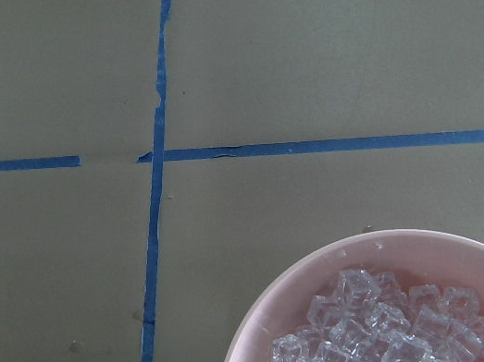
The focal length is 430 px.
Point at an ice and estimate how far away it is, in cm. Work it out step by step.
Pixel: (290, 348)
Endpoints: (273, 352), (307, 352)
Span in the image = 307 − 273 = 34 px
Actual span ≈ 2.2 cm
Depth = focal length × actual span / span in the image = 430 × 2.2 / 34 = 27.8 cm
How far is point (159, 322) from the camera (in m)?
0.34
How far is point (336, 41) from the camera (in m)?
0.37
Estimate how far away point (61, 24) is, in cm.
41.4
